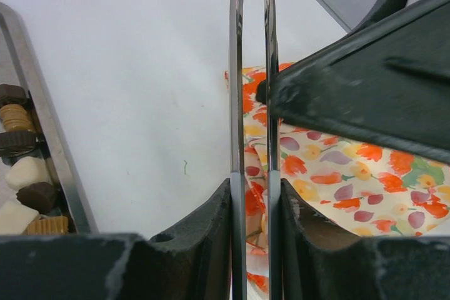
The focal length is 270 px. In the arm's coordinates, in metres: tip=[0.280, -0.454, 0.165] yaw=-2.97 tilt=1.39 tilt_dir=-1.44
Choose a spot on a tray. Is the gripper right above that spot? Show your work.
Tray: pixel (14, 70)
Spot straight below the gripper: (257, 184)
Offset right in the picture ~ -0.243 m
Offset up in the picture ~ 0.166 m
Picture right, in the arm's axes = (cos(yaw), sin(yaw)) = (cos(-2.97), sin(-2.97)) = (-0.985, -0.171)
Picture up, in the arm's axes = (-sin(yaw), cos(yaw)) = (0.171, -0.985)
Move = offset right * picture right + offset up * picture up = -0.243 * (-0.985, -0.171) + 0.166 * (0.171, -0.985) = (0.268, -0.122) m
Target = tip + move = (0.280, -0.454) + (0.268, -0.122) = (0.548, -0.576) m
Distance to move = sqrt(0.268**2 + (-0.122)**2) = 0.294 m
Lined up (within 0.02 m)? 0.294 >= 0.02, so no
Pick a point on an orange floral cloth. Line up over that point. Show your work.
Orange floral cloth: pixel (385, 192)
Spot straight below the gripper: (257, 184)
Offset right in the picture ~ 0.189 m
Offset up in the picture ~ 0.056 m (as if seen from straight overhead; perspective puts the point's pixel below the landing spot)
Picture right, in the arm's axes = (cos(yaw), sin(yaw)) = (cos(-2.97), sin(-2.97)) = (-0.985, -0.171)
Picture up, in the arm's axes = (-sin(yaw), cos(yaw)) = (0.171, -0.985)
Move = offset right * picture right + offset up * picture up = 0.189 * (-0.985, -0.171) + 0.056 * (0.171, -0.985) = (-0.177, -0.087) m
Target = tip + move = (0.280, -0.454) + (-0.177, -0.087) = (0.103, -0.541) m
Distance to move = sqrt((-0.177)**2 + (-0.087)**2) = 0.197 m
Lined up already (within 0.02 m)? 0.197 >= 0.02, so no
